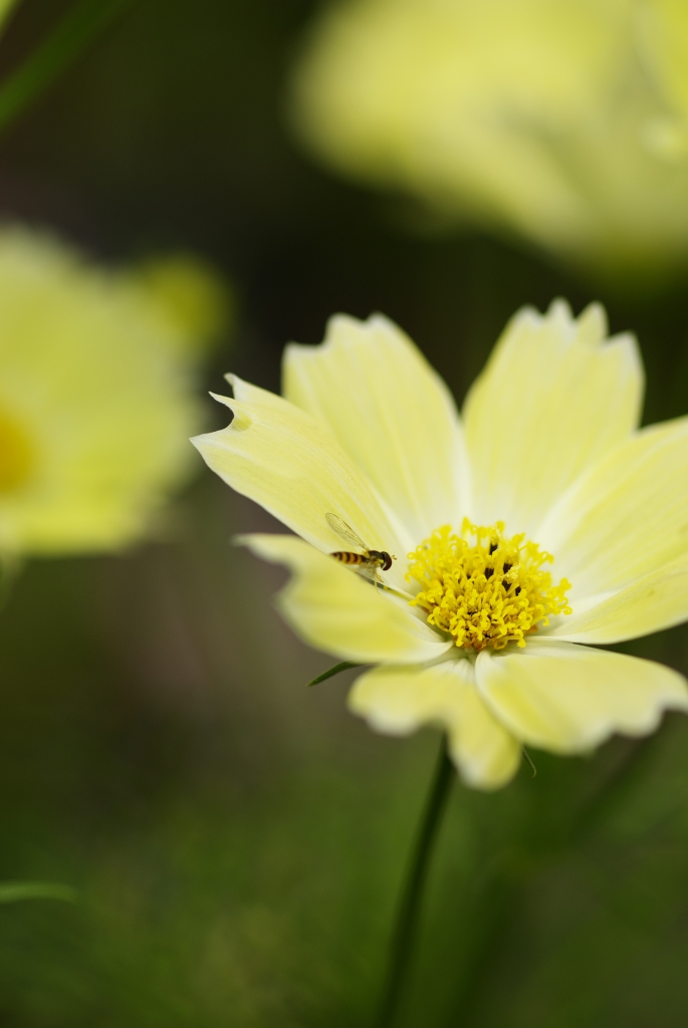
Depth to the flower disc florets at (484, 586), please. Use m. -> Estimated at 0.133 meters.
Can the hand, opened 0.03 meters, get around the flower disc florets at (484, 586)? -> Yes.
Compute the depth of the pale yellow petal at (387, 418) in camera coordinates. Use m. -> 0.138 meters, roughly.
